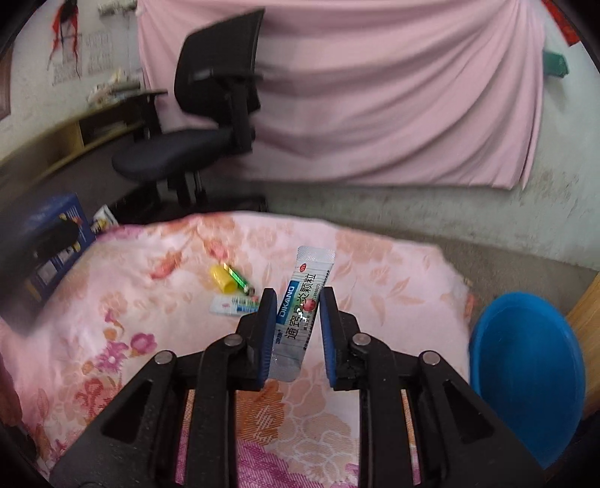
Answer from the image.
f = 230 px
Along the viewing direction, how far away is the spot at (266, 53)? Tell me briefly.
Around 69.4 centimeters.
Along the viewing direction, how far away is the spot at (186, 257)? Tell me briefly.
Around 23.0 centimeters.
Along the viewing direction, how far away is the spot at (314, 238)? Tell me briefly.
Around 25.7 centimeters.
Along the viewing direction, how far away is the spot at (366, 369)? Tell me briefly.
Around 6.5 centimeters.
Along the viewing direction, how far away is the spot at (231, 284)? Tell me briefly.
Around 20.3 centimeters.
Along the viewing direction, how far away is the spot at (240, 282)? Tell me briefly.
Around 20.6 centimeters.
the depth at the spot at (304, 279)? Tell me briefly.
13.1 centimeters or so.
